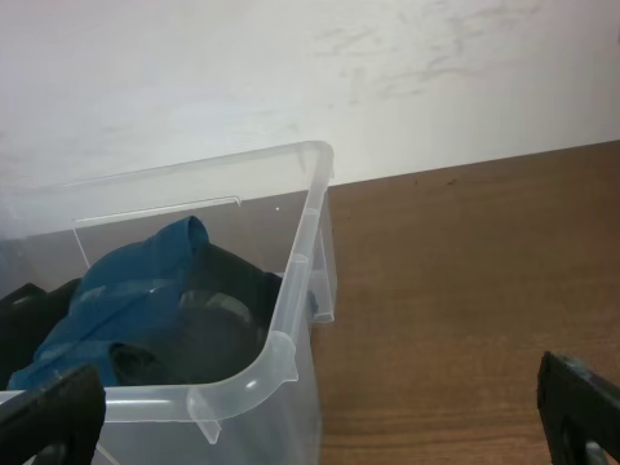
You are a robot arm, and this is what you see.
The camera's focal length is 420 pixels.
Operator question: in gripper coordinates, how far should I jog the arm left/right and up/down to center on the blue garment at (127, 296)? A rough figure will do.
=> 6 inches left, 5 inches down
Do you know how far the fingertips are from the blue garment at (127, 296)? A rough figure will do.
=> around 11 inches
